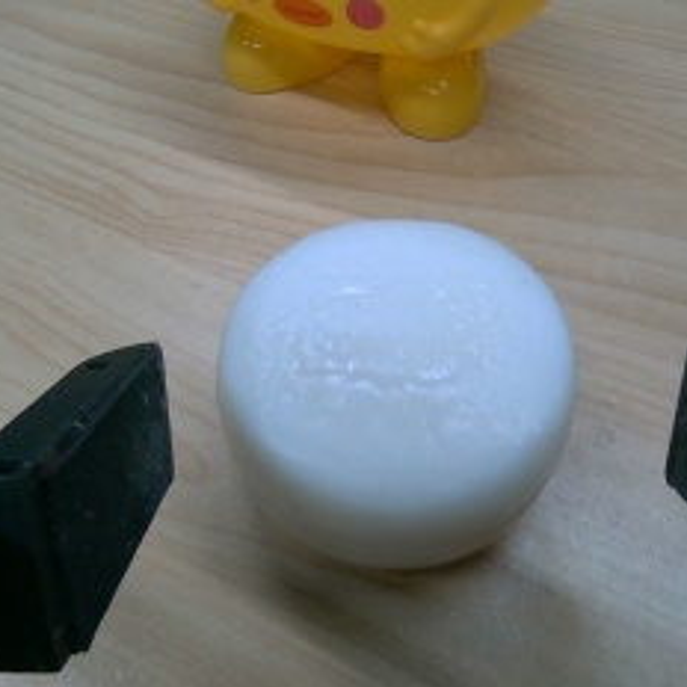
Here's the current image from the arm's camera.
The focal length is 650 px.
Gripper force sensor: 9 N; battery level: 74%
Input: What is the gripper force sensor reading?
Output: The gripper force sensor reads 9 N.
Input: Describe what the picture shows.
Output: A smooth, rounded white object sits on a light wood-grain surface between two black gripper fingers, with the feet of a glossy yellow figure behind it.
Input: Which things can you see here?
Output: A rounded white object, the lower part of a yellow figure, two black gripper fingers and a wood-grain surface.
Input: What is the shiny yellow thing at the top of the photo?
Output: Part of a toy figure
Input: I'm about to grab the white ball @ column 401, row 389. How wide is it?
Output: 5.9 cm
